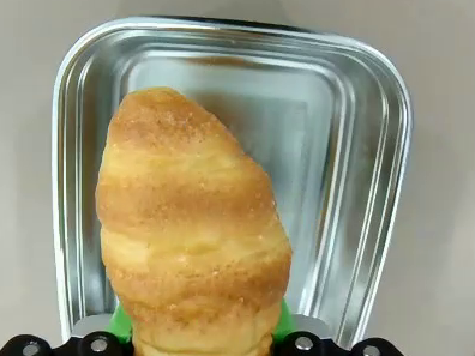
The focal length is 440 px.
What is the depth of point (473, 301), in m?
0.22
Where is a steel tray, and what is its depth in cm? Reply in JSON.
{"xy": [374, 178], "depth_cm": 16.2}
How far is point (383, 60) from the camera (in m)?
0.14
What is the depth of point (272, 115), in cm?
19.6
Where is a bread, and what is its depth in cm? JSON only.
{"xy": [194, 248], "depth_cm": 9.8}
